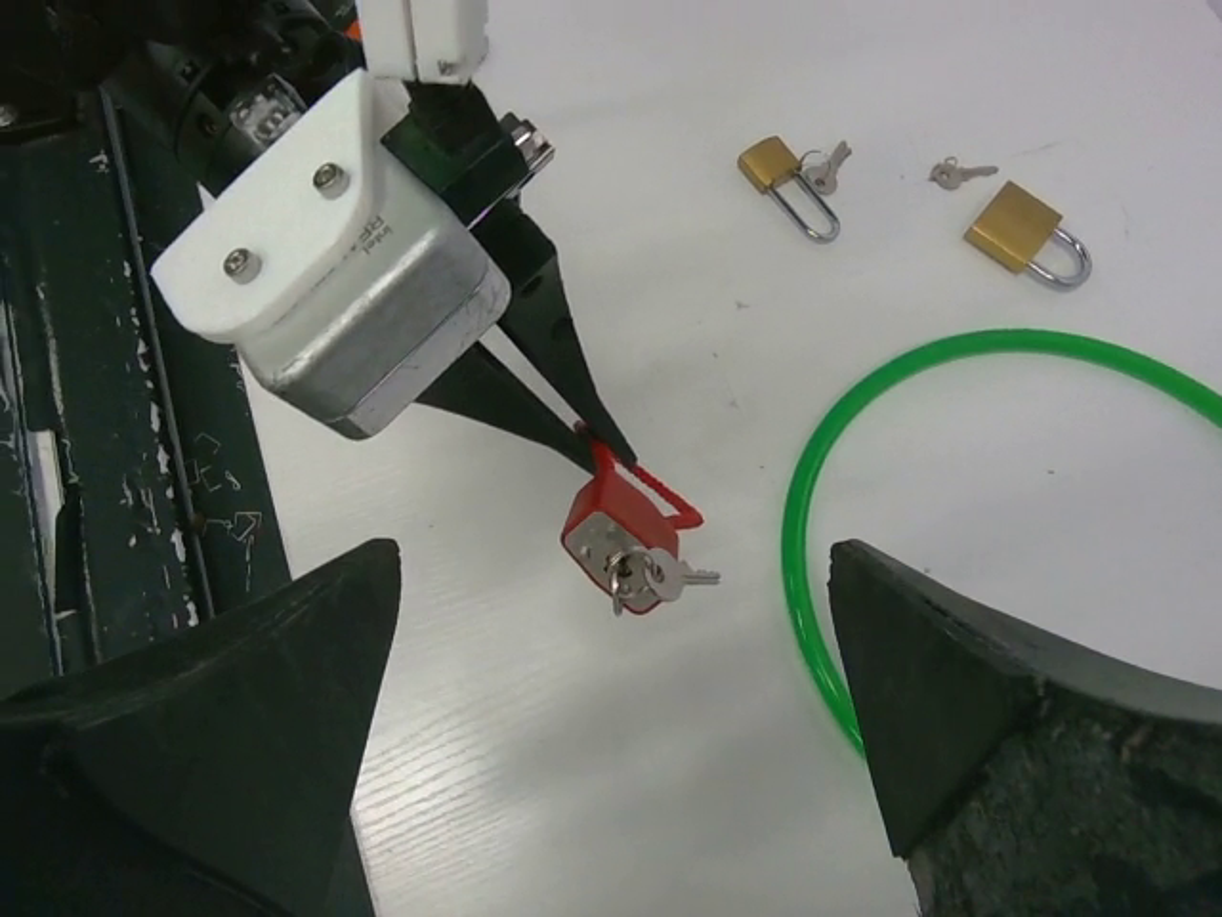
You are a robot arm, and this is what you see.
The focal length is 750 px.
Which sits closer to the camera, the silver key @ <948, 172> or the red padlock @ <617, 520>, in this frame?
red padlock

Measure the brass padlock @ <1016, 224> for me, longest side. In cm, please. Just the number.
7.2

